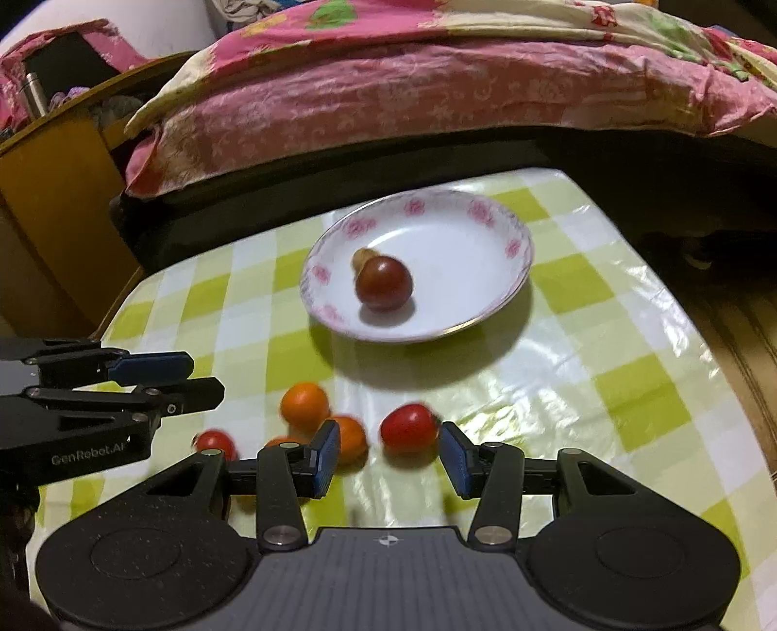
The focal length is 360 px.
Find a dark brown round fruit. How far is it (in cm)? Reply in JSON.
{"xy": [384, 281], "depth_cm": 25.1}
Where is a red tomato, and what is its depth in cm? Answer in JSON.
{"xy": [408, 430], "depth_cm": 19.3}
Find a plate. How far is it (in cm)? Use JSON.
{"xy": [465, 248], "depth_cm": 29.5}
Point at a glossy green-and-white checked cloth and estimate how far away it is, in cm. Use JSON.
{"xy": [595, 362], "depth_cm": 21.1}
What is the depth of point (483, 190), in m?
0.351
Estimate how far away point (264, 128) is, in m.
0.332
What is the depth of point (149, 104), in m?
0.319
